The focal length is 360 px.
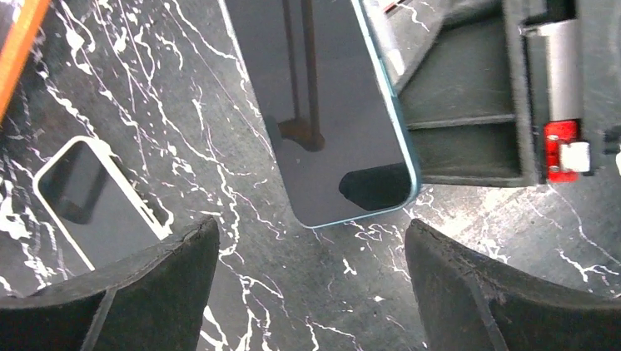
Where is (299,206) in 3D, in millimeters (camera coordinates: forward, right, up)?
(177, -5, -15)

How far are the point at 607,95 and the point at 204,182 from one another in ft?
0.923

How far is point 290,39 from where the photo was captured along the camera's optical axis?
0.161 meters

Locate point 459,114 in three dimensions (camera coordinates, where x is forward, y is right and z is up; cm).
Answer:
(13.3, 5.5, 2.3)

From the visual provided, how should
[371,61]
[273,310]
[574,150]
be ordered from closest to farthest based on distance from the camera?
1. [574,150]
2. [371,61]
3. [273,310]

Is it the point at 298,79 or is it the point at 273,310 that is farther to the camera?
the point at 273,310

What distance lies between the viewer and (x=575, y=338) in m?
0.051

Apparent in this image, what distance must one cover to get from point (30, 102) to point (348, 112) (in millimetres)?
350

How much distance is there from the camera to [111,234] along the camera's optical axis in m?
0.329

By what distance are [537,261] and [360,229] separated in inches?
5.40

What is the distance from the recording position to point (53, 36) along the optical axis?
34.2 centimetres

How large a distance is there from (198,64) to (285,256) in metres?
0.183

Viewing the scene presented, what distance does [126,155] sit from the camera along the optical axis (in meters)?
0.329

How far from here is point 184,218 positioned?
12.57 inches

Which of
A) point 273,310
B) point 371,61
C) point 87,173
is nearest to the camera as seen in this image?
point 371,61

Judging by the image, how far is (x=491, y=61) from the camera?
0.123m

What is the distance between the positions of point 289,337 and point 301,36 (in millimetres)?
247

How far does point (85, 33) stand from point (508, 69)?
0.363m

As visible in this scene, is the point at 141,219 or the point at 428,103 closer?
the point at 428,103

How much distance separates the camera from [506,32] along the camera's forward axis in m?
0.118

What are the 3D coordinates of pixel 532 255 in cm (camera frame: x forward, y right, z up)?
(26.9, 17.0, -6.2)

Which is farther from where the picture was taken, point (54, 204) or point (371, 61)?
point (54, 204)

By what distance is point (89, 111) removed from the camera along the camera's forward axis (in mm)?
335
